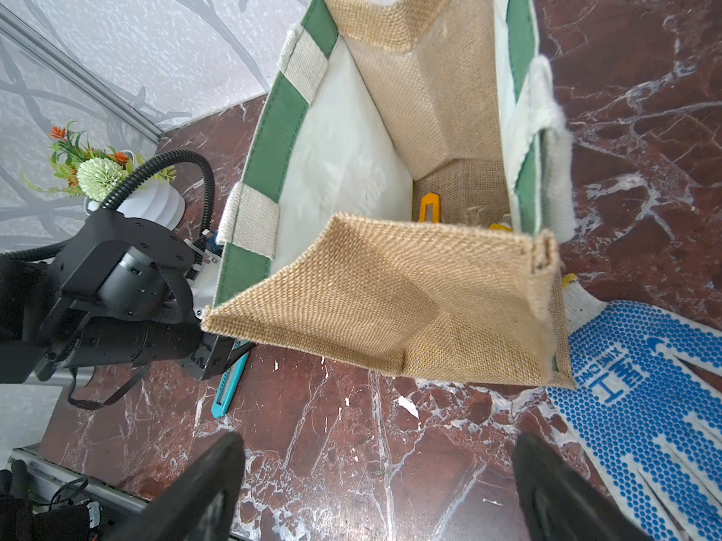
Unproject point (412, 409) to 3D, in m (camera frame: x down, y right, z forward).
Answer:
(0.138, 0.056, 0.321)

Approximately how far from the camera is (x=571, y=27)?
1.290ft

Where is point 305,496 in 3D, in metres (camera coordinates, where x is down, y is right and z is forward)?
(0.235, -0.061, 0.341)

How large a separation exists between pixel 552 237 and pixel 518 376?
0.23 meters

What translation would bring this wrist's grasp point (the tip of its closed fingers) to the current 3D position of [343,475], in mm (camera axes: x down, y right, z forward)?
(156, -23, 235)

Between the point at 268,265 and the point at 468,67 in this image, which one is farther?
the point at 468,67

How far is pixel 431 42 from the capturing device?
215 millimetres

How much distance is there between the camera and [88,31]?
0.64 metres

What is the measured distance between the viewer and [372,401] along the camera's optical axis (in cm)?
34.3

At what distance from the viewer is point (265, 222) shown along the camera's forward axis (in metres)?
0.20

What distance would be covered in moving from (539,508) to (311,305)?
0.13m

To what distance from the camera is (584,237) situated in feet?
1.00

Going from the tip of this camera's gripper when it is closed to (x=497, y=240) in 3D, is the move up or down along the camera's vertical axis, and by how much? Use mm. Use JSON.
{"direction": "up", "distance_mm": 60}

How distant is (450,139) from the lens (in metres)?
0.28

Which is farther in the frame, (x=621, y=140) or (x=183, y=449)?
(x=183, y=449)

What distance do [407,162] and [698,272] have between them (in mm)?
292

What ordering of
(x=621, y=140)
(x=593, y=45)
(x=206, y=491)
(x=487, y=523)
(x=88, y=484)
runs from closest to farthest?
(x=206, y=491)
(x=487, y=523)
(x=621, y=140)
(x=593, y=45)
(x=88, y=484)

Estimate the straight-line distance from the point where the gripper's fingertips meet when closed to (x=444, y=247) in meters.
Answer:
0.07

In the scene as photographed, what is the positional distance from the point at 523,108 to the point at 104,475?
693mm

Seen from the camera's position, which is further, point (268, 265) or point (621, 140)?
point (621, 140)

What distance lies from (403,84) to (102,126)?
868 millimetres

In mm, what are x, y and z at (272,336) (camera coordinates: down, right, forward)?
(38, -54, 190)

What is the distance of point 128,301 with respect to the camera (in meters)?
0.25

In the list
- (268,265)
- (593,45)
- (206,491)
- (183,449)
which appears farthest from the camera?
(183,449)

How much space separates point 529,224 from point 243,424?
1.388 ft

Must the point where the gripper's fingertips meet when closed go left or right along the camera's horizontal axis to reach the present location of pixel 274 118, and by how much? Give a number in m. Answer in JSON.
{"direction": "left", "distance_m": 0.065}

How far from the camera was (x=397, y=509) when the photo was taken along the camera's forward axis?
296 mm
